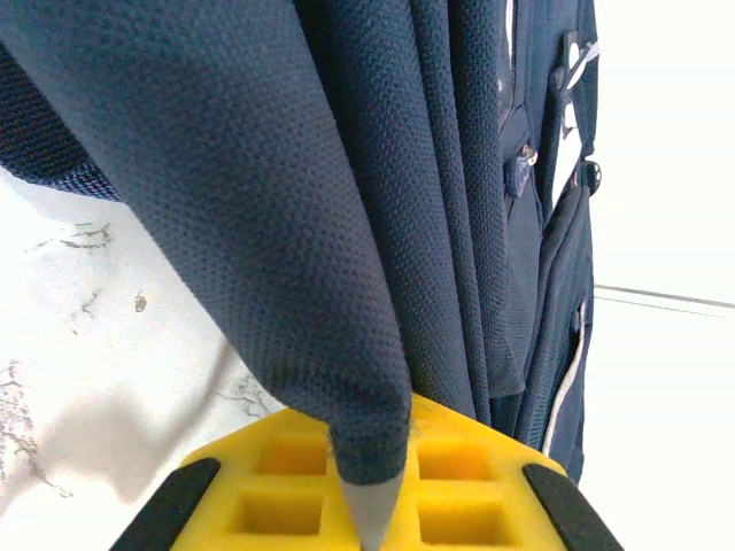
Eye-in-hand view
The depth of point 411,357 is 9 cm.
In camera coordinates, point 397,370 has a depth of 6 cm.
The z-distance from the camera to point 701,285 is 66 cm.
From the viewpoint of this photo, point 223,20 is 5 cm away.
